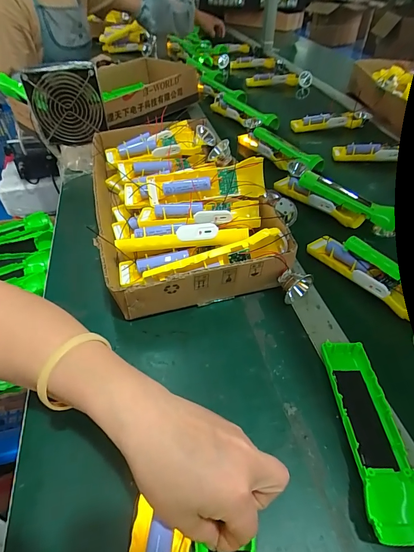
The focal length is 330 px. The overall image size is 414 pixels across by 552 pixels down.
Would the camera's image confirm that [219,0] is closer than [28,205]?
No

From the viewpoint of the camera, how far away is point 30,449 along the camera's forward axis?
290 mm

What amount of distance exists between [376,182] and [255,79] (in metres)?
0.562

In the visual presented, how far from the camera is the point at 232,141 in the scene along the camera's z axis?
0.916 meters

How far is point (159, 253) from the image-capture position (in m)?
0.419

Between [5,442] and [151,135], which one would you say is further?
[151,135]

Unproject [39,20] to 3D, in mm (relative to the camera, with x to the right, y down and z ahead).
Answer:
(-469, -715, 925)

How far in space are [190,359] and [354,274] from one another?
233 millimetres

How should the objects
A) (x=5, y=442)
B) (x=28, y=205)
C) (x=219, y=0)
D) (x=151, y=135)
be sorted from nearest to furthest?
1. (x=5, y=442)
2. (x=151, y=135)
3. (x=28, y=205)
4. (x=219, y=0)

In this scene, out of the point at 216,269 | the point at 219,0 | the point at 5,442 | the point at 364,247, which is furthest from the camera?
the point at 219,0

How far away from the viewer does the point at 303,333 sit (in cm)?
37.5

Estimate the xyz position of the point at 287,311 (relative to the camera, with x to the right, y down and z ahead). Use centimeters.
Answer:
(9.6, 4.2, 39.8)

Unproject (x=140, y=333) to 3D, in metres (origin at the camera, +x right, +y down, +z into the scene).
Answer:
(-0.075, 0.066, 0.377)

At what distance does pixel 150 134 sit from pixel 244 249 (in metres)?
0.361

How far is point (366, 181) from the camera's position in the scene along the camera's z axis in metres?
0.717

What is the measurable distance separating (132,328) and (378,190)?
2.068ft

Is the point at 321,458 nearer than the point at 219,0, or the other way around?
the point at 321,458

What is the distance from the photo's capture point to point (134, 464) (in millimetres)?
199

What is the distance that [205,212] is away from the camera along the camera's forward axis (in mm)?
428

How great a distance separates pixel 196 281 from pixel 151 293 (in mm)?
50

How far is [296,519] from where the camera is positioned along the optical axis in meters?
0.254

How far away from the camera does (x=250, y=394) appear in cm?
32.7

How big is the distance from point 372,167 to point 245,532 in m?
0.701
